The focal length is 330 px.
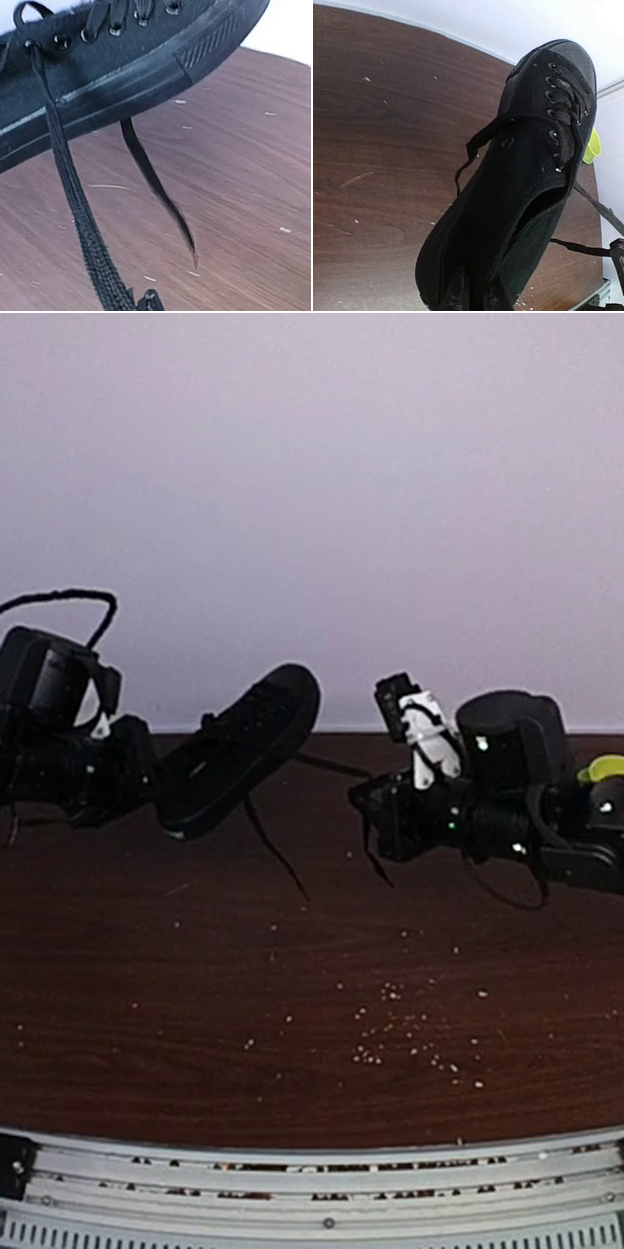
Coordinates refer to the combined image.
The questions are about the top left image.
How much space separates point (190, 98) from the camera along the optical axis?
0.501 m

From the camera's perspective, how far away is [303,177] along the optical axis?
1.249 feet

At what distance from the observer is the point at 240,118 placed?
0.459 m

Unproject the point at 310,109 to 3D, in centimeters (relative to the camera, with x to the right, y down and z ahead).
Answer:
(22.9, -6.3, 44.4)

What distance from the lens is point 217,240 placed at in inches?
14.07

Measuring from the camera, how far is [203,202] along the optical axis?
1.279 ft

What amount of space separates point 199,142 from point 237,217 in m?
0.125

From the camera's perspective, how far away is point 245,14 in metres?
0.158

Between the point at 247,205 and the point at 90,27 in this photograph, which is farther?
the point at 247,205

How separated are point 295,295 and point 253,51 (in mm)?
413

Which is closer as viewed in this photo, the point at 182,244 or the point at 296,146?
the point at 182,244

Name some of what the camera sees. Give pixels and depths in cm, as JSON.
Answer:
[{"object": "shoe", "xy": [98, 62], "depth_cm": 15.6}]

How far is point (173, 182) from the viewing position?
16.36 inches

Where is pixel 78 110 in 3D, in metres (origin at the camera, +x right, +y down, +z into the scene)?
(-0.038, -0.022, 0.156)

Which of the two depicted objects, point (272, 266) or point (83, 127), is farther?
point (272, 266)

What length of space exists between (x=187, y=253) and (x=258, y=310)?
101 millimetres

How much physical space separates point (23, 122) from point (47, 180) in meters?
0.314

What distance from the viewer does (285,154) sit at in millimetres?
407
